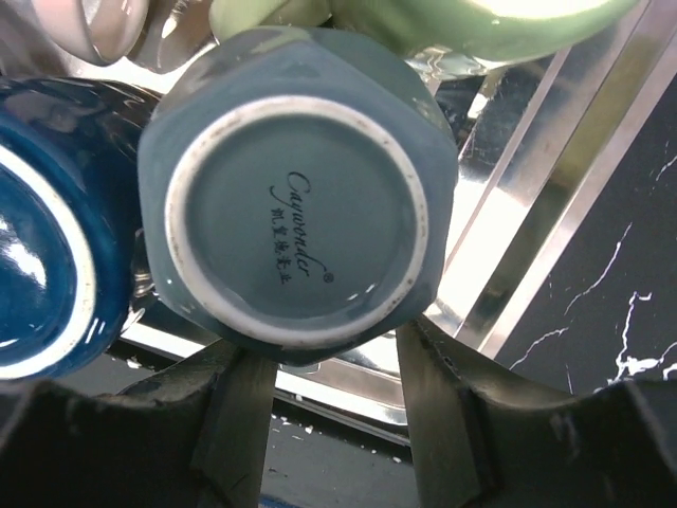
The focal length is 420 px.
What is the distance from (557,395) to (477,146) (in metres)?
0.132

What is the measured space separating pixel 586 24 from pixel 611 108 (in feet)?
0.354

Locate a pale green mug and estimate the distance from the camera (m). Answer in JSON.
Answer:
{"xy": [455, 21], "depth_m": 0.088}

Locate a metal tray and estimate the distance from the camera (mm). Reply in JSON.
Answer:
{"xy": [550, 243], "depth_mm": 190}

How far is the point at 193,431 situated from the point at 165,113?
5.3 centimetres

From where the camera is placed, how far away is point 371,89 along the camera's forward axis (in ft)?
0.234

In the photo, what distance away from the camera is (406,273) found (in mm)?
81

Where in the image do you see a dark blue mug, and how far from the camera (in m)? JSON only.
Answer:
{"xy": [42, 254], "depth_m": 0.099}

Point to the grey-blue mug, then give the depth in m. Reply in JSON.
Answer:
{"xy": [296, 228], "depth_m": 0.078}

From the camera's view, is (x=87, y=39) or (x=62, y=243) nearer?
(x=62, y=243)

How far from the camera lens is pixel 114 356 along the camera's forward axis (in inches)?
8.14

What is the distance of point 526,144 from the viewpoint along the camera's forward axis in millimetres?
182

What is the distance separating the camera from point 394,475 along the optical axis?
0.245 metres

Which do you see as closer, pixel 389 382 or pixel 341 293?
pixel 341 293

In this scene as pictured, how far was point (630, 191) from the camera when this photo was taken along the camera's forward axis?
0.194 m

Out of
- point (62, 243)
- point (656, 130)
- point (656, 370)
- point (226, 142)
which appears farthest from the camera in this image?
point (656, 370)

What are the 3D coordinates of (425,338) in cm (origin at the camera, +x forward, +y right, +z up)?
(10.5, 2.1, -2.0)

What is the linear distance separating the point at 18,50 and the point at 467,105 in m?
0.180

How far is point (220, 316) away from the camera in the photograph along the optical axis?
79 mm

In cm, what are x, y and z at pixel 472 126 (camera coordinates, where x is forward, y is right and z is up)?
(17.8, 5.6, 5.7)

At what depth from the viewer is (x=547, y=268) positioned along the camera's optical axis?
19.5 cm
